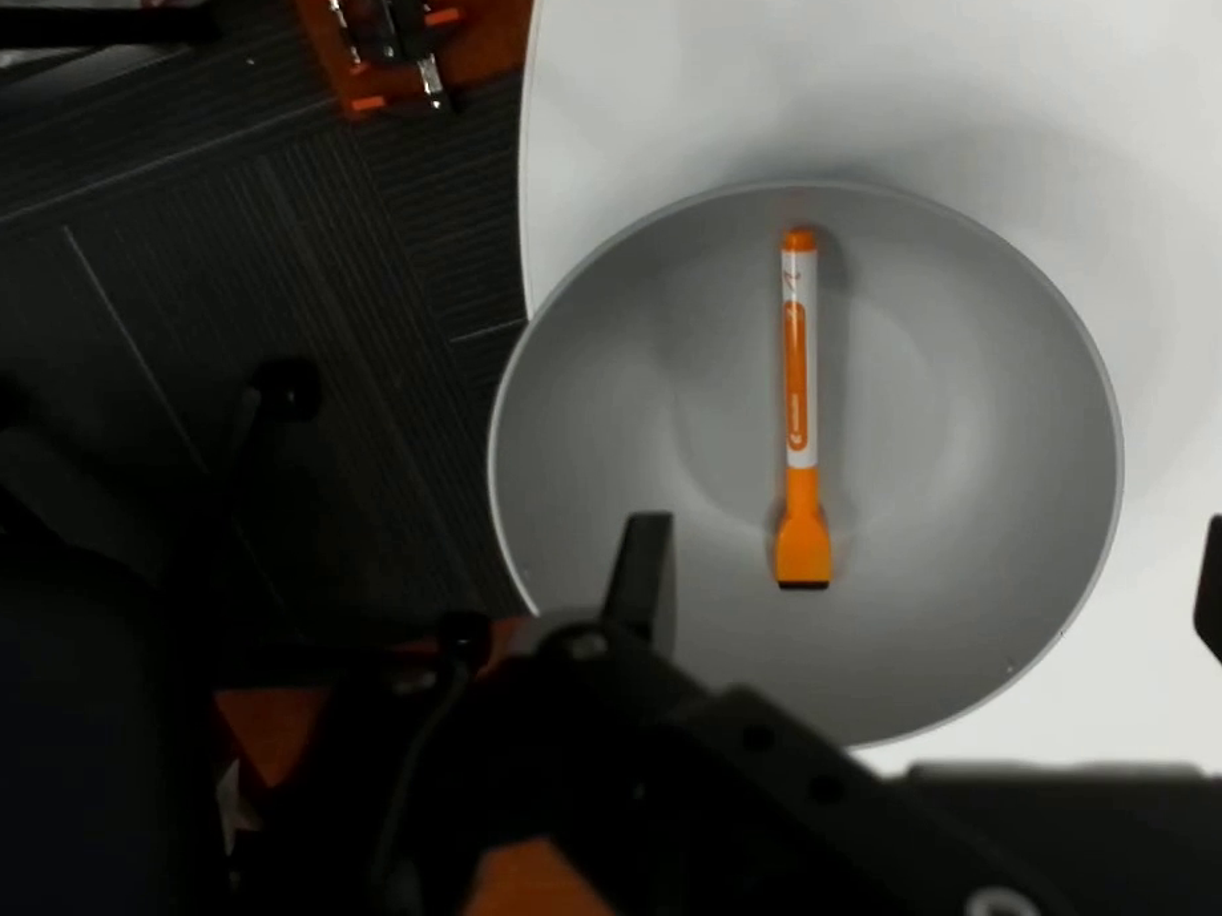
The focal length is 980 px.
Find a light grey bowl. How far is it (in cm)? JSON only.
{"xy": [996, 464], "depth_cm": 31.4}
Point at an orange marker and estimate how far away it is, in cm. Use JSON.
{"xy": [801, 384], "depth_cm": 30.9}
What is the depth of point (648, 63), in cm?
28.4
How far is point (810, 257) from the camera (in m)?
0.288
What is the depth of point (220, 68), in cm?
98.0
